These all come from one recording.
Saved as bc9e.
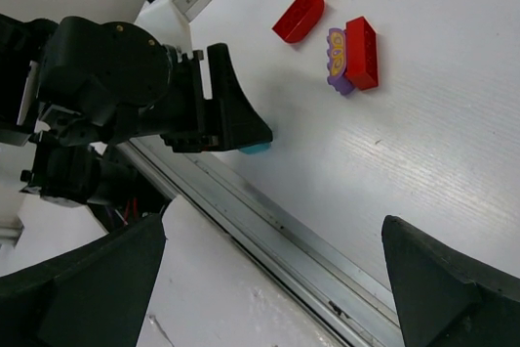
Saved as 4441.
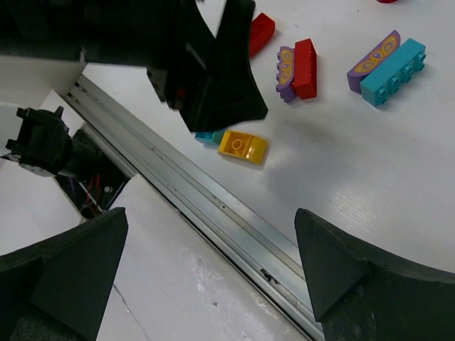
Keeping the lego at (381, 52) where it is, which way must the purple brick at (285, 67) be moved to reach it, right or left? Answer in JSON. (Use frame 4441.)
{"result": "right"}
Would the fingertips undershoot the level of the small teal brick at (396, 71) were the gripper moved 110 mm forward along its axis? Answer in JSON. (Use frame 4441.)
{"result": true}
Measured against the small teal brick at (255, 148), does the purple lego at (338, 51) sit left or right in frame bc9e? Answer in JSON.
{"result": "right"}
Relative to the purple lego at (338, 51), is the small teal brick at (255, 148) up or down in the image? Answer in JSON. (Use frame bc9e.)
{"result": "down"}
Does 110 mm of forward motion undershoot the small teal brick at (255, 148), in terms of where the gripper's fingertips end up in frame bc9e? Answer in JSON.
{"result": true}
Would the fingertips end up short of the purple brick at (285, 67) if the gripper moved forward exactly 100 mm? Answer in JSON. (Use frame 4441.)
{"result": true}
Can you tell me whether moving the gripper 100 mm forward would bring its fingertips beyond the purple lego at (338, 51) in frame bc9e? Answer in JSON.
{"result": false}
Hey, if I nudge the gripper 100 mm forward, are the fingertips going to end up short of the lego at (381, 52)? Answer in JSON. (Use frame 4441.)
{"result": true}
